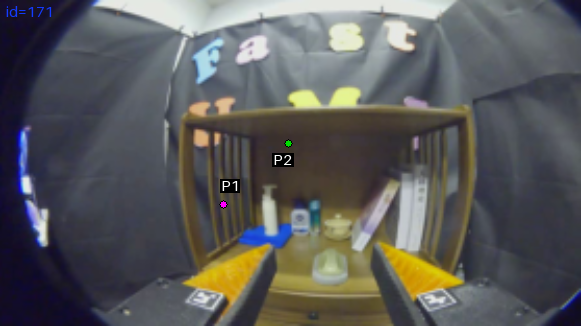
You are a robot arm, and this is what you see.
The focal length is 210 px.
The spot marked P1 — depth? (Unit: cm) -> 53.4 centimetres
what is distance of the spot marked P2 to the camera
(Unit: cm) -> 66.5 centimetres
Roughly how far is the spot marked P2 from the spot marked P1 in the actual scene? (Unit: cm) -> 29.9 centimetres
